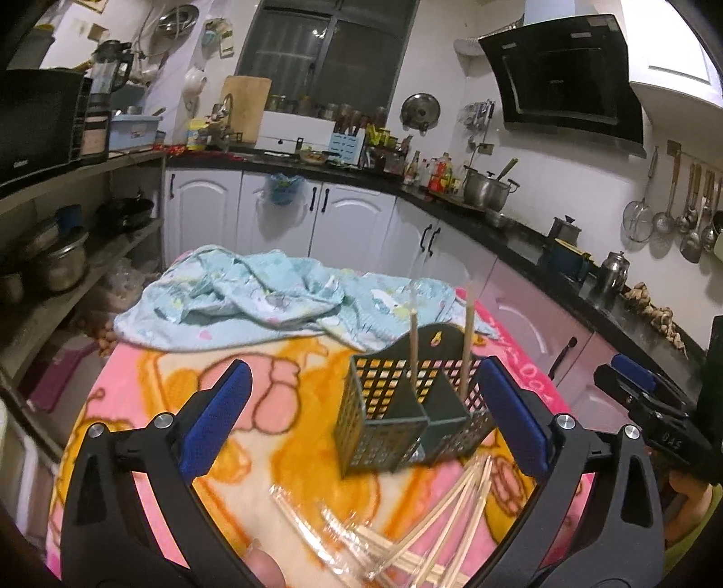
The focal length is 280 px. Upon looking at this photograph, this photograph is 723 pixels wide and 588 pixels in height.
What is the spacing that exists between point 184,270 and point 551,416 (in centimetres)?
59.9

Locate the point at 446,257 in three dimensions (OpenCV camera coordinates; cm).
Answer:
(32.7, -11.7, 103.3)

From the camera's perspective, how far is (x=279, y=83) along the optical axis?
1.53 meters

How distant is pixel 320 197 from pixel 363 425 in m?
1.30

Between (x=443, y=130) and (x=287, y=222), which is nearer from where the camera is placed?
(x=287, y=222)

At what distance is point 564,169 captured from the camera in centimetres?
98.7

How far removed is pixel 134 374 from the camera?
0.27 metres

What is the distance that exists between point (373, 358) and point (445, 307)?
41.9 cm

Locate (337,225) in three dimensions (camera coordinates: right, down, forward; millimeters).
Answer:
(-124, -331, 1458)

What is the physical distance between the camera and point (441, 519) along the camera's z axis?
0.705ft

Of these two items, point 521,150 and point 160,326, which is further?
point 521,150

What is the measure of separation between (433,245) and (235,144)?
1409mm

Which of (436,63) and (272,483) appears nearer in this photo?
(272,483)

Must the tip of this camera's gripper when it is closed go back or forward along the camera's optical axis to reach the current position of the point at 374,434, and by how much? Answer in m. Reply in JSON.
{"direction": "forward", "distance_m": 0.089}

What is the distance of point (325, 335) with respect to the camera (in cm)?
46.6

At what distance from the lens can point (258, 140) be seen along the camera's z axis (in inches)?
62.40

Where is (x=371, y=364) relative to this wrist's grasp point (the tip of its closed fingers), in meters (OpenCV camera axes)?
(0.011, 0.042, 0.143)

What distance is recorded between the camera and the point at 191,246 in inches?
50.72

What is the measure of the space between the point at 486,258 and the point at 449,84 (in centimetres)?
170.5

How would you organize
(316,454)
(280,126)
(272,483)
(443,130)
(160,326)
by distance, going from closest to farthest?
(272,483) < (316,454) < (160,326) < (280,126) < (443,130)

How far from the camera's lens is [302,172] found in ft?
4.18

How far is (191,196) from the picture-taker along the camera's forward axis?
116.5 centimetres

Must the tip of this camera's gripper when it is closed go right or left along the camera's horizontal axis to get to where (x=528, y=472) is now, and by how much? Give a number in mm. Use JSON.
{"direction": "right", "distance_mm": 51}

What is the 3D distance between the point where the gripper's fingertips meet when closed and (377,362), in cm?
15.0

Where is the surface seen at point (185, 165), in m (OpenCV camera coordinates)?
(-0.869, -0.604, 1.081)

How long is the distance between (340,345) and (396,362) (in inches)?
7.48

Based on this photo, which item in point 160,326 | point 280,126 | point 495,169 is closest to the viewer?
point 160,326
